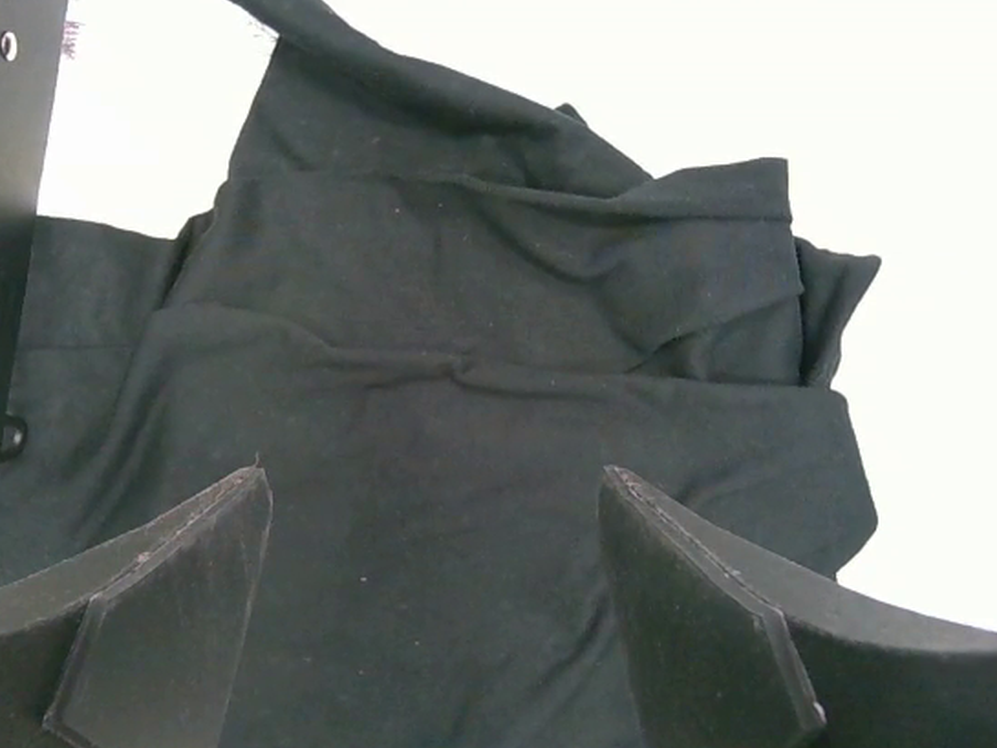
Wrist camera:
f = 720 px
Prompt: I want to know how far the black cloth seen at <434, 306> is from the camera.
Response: 27.7 cm.

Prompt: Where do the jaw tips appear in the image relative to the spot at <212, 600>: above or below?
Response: Above.

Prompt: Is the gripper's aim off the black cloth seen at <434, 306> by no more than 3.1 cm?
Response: No.

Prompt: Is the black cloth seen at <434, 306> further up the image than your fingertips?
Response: Yes.

